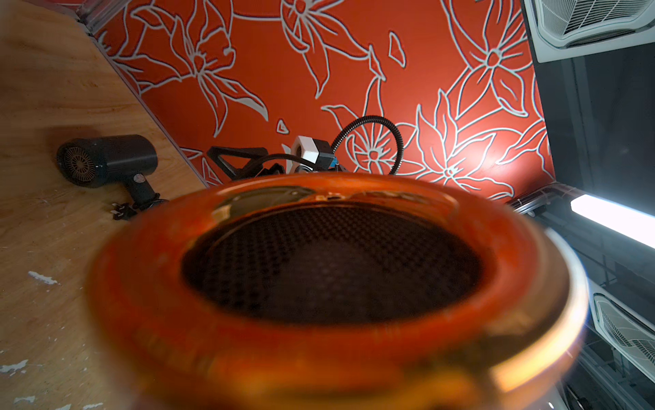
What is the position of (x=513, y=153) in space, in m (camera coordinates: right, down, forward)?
(0.558, -0.128, 0.703)

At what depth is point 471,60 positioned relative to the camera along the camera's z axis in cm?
61.4

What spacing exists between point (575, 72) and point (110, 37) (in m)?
3.183

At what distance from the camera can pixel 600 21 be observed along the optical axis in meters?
1.383

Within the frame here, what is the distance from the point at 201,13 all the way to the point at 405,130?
60.6cm

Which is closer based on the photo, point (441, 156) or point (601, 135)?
point (441, 156)

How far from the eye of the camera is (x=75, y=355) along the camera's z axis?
0.925ft

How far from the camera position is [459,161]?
709 millimetres

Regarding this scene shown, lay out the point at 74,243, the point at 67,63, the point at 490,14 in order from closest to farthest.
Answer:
the point at 74,243 < the point at 67,63 < the point at 490,14

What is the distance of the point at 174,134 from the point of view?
0.675m

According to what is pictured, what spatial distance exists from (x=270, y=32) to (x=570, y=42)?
217.7 cm

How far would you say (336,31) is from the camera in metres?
0.590

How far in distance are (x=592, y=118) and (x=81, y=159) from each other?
11.042 ft

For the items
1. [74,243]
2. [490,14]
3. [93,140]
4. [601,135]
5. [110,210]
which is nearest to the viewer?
[74,243]

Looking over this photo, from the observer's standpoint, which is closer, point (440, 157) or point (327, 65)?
point (327, 65)

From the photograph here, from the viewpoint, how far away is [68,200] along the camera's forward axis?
0.345 metres

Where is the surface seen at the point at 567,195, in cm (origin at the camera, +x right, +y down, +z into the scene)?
(69.0, -0.7, 66.9)

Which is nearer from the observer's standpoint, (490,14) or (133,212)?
(133,212)

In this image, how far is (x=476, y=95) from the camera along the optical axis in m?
0.645

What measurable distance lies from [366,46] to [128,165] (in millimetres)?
583

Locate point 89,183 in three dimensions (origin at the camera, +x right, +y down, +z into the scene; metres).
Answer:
(-0.376, -0.021, 0.355)

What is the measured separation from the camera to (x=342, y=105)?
0.652 m

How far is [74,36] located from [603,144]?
3582mm
